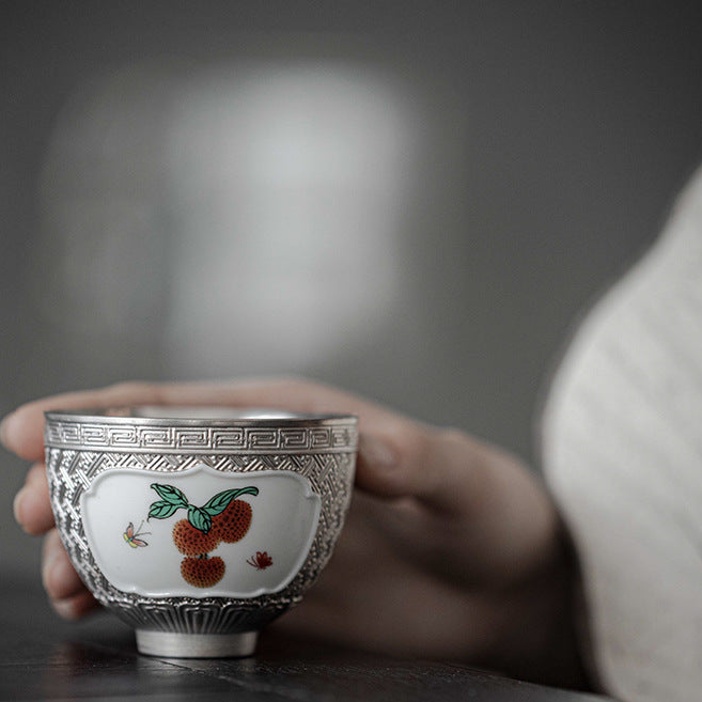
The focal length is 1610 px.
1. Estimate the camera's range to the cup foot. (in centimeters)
37.7 centimeters
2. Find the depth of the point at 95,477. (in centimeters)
36.1 centimeters
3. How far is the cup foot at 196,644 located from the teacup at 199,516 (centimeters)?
3.7 centimeters
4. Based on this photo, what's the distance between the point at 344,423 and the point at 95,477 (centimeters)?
5.8 centimeters
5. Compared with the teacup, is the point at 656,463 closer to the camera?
no
